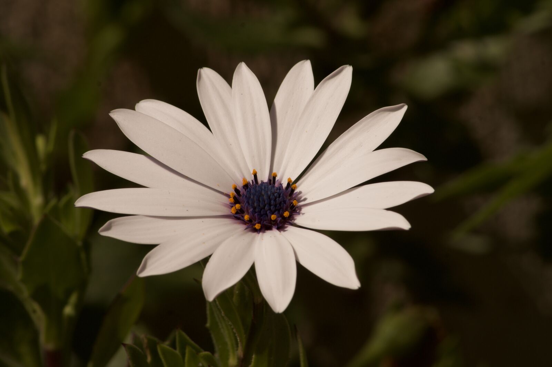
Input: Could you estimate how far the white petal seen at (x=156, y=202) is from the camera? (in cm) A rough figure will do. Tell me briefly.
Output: About 14 cm from the camera.
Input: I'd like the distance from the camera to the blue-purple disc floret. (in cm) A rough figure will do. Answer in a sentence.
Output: I'd say 16 cm.
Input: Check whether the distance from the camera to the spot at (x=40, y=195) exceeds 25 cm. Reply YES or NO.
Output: NO
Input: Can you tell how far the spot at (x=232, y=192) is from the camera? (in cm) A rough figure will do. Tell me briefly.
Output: Looks like 17 cm.
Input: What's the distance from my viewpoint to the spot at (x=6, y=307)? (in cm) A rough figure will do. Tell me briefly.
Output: Somewhere near 17 cm.
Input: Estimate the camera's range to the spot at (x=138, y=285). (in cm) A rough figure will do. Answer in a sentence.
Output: The spot at (x=138, y=285) sits about 16 cm away.
